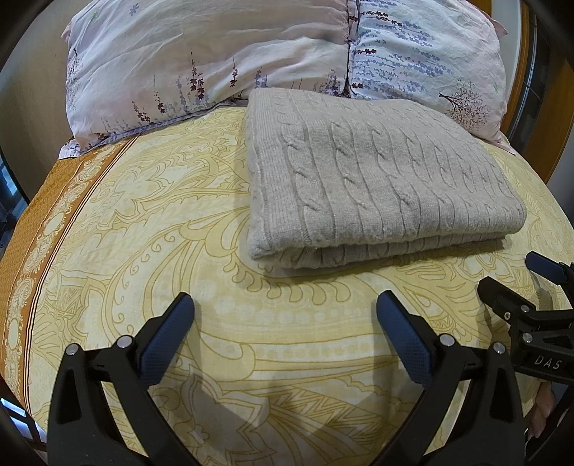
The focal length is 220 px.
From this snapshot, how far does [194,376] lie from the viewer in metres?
0.082

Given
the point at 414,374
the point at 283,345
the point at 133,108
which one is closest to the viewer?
the point at 414,374

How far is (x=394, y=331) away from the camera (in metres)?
0.084

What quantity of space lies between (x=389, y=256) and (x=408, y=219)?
0.034m

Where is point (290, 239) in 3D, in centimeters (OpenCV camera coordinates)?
(0.2, 0.2, 9.1)

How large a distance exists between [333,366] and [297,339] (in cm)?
2.2

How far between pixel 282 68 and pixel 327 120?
0.665 feet

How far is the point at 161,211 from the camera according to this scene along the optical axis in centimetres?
15.1

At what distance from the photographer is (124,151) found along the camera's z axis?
23.8cm

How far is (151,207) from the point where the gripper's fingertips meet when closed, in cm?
12.5

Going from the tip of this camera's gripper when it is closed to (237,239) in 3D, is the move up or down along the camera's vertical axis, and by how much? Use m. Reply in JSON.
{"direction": "up", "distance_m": 0.032}

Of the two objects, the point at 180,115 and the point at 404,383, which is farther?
the point at 180,115

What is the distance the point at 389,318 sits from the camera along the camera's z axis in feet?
0.294

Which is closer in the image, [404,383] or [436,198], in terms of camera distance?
[404,383]

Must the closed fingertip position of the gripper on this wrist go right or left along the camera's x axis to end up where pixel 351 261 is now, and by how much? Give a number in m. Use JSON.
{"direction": "right", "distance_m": 0.036}

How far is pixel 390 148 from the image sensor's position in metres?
0.120

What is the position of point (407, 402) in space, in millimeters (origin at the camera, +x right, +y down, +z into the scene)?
(59, 82, 72)

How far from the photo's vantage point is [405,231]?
0.334 feet

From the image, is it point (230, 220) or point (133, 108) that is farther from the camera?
point (133, 108)

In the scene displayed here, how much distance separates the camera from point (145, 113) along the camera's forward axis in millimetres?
244

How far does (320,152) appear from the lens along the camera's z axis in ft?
0.359

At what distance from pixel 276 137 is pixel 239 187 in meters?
0.065

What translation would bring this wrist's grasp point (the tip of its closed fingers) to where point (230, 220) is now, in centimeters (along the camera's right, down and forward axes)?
(-3.7, -4.4, 1.3)

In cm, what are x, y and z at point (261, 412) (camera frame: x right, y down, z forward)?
(-1.1, 7.9, 7.4)

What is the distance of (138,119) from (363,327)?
1.233 feet

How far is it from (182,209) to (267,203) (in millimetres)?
87

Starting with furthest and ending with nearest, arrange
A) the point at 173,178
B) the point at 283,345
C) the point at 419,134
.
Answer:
the point at 173,178 → the point at 419,134 → the point at 283,345
